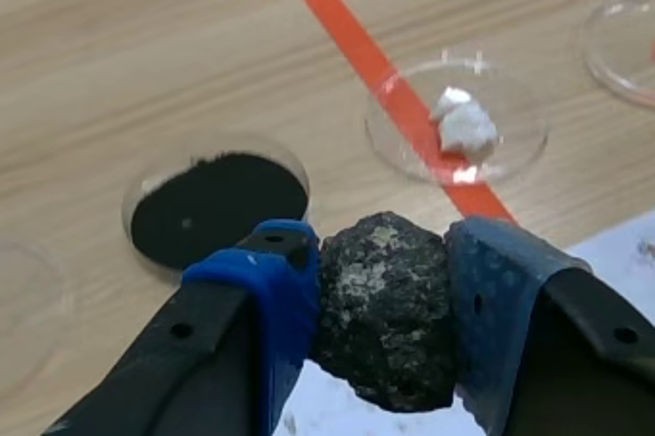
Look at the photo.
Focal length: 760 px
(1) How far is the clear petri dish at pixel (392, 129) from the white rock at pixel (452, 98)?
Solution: About 33 millimeters
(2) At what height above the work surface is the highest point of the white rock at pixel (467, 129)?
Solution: About 16 millimeters
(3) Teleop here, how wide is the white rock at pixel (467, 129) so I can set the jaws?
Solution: About 27 millimeters
